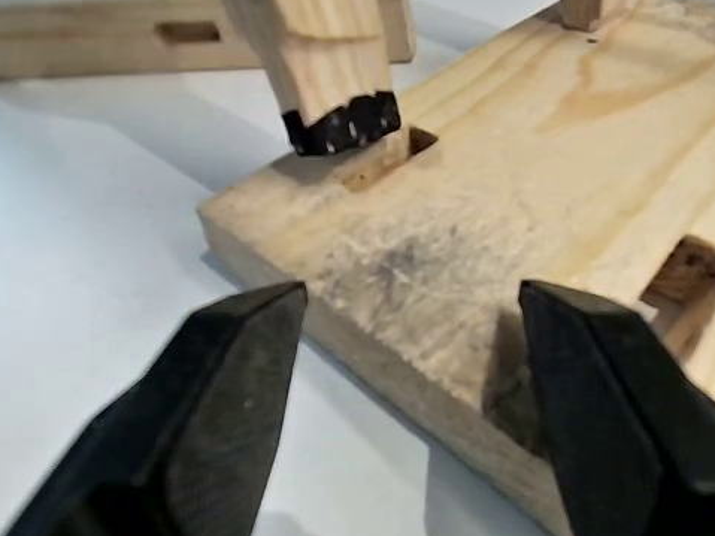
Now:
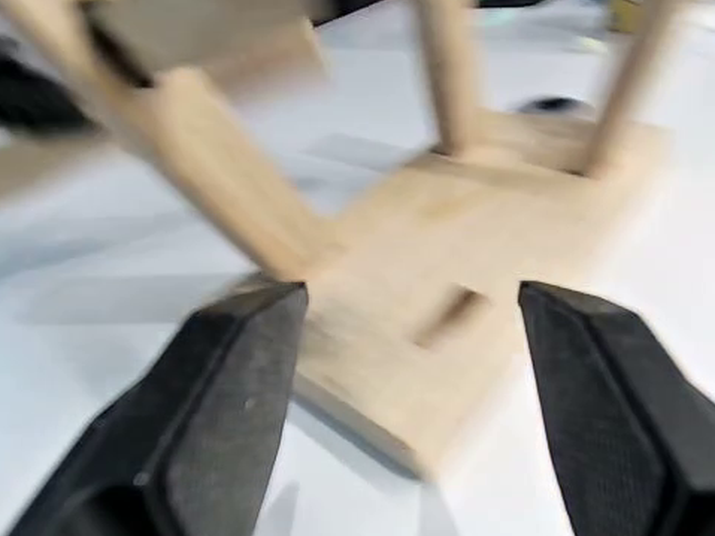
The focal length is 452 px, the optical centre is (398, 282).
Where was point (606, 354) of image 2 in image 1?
on the gripper
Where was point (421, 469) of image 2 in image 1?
hidden
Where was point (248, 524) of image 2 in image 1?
on the gripper
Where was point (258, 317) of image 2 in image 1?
on the gripper
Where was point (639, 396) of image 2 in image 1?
on the gripper
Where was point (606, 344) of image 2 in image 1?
on the gripper
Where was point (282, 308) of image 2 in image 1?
on the gripper
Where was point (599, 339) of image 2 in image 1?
on the gripper
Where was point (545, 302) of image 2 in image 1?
on the gripper
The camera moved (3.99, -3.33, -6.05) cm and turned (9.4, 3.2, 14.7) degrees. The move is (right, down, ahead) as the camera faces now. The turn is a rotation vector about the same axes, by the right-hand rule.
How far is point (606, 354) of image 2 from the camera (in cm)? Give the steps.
In image 1: it moves with the camera, so can't triangulate
Estimated depth ~ 6.4 cm
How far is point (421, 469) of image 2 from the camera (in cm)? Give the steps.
In image 1: hidden, so can't triangulate
Estimated depth ~ 14.8 cm
